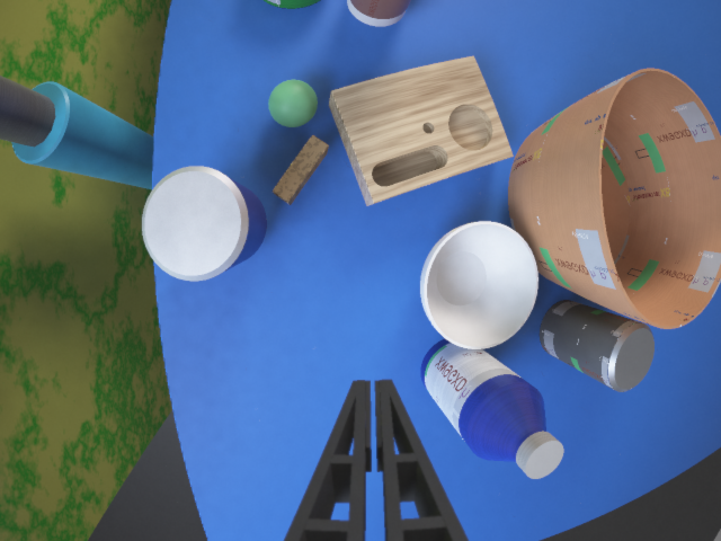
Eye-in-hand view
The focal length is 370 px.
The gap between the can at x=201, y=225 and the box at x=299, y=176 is 1.4 centimetres.
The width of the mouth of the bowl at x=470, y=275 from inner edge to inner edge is 10.7 centimetres.
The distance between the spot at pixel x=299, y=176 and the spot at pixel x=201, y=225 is 10.0 centimetres.
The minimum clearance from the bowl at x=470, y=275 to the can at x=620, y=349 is 5.5 centimetres.
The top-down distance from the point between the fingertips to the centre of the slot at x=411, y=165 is 11.4 centimetres.
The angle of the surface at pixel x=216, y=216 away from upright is 90°.
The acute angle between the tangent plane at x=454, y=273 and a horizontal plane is 0°.
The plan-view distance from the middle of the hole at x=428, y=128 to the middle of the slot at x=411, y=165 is 3.7 centimetres.
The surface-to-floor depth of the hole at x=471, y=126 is 1.2 centimetres.
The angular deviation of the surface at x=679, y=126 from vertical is 4°.
